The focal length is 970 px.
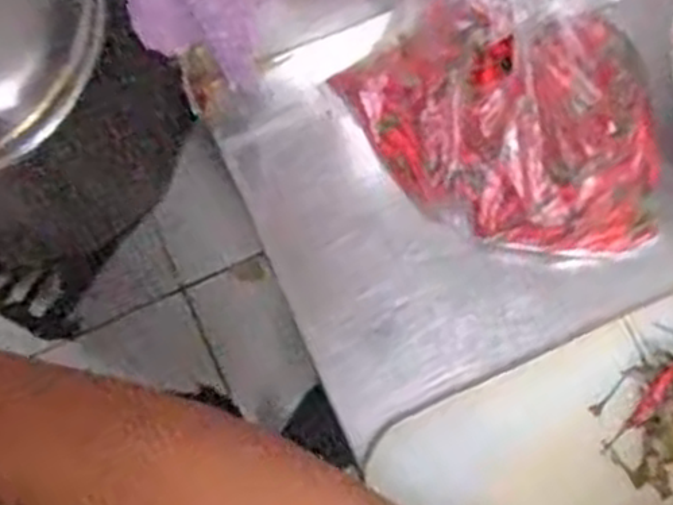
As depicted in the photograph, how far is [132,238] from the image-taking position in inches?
55.42

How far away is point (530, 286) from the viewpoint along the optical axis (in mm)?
548

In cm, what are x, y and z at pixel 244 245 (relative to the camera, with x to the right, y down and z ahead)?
(-12.3, -0.8, 139.2)

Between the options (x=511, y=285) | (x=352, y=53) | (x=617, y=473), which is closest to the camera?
(x=617, y=473)

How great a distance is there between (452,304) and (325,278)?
7.7 cm

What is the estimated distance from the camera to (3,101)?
40.74 inches

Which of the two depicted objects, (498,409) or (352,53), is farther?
(352,53)

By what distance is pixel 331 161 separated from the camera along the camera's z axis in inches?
23.13

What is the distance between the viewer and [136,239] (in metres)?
1.403

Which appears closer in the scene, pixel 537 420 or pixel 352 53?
pixel 537 420

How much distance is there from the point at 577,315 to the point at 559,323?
12mm

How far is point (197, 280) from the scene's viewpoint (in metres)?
1.398

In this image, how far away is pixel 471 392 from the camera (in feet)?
1.696

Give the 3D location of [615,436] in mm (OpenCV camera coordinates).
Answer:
(149, 98, 496)

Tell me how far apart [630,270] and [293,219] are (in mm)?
201

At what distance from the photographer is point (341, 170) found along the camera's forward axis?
58.4 centimetres

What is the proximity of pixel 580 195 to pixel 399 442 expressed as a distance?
0.548 ft

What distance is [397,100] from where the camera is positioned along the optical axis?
22.35 inches

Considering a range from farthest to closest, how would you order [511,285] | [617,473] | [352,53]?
[352,53]
[511,285]
[617,473]

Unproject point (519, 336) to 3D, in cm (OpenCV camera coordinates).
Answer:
(10.5, 4.8, 54.0)

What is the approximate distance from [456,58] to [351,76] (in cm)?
6.6

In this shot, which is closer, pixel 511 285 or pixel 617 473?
pixel 617 473

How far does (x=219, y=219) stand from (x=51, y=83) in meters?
0.397
